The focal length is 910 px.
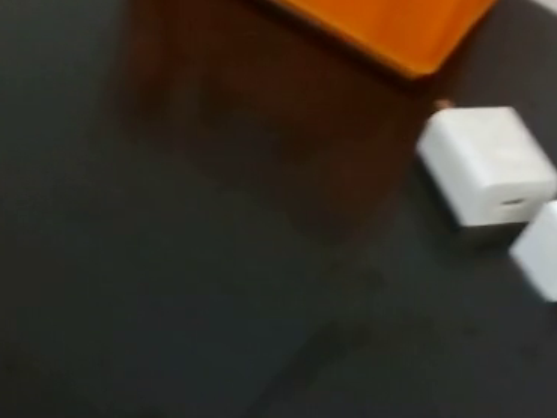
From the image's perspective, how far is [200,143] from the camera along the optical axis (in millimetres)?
417

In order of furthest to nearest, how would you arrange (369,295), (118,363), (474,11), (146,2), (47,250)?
(474,11)
(146,2)
(369,295)
(47,250)
(118,363)

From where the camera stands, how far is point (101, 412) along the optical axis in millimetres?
309

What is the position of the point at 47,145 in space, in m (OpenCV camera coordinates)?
(-0.098, -0.027, 0.390)

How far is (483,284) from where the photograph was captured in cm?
40.3

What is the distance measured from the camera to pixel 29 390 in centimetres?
30.8

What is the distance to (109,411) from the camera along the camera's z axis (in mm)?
311

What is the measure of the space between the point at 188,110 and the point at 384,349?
149 mm

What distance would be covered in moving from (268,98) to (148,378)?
0.178 m

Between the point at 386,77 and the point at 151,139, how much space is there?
0.145m

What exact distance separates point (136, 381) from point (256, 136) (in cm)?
15.1

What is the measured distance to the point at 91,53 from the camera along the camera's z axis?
0.439 meters

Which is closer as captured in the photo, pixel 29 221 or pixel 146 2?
pixel 29 221

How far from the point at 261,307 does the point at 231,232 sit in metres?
0.040

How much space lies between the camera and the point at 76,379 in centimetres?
31.5

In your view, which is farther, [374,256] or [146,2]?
[146,2]

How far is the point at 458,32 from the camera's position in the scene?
504 millimetres

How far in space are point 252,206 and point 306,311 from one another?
0.191 ft

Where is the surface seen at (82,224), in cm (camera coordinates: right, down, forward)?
(-7.9, 0.6, 36.5)

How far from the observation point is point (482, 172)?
0.416m

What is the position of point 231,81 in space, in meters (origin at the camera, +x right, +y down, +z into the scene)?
(-0.023, -0.062, 0.453)

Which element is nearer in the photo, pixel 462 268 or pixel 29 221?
pixel 29 221

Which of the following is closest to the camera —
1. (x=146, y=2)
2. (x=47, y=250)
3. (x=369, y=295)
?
(x=47, y=250)
